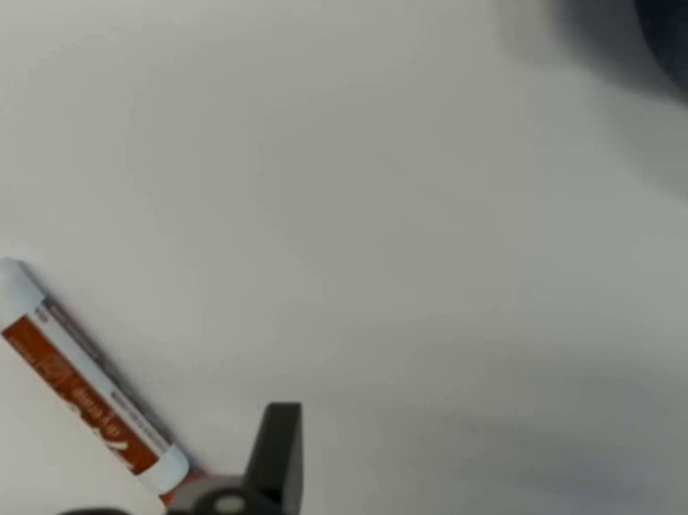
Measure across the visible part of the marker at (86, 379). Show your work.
Physical size ≈ 1.9 cm
Opposite edges: (64, 400), (107, 361)
Size in the image = sqrt((107 - 64)^2 + (400 - 361)^2) = 58 px
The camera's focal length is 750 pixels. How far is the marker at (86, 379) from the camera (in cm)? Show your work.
Depth = focal length * physical size / size in the image = 750 * 1.9 / 58 = 24.6 cm
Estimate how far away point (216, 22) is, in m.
0.227
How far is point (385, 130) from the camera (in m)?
0.241
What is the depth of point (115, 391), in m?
0.255
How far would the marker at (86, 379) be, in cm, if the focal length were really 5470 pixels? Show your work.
Depth = focal length * physical size / size in the image = 5470 * 1.9 / 58 = 179.2 cm
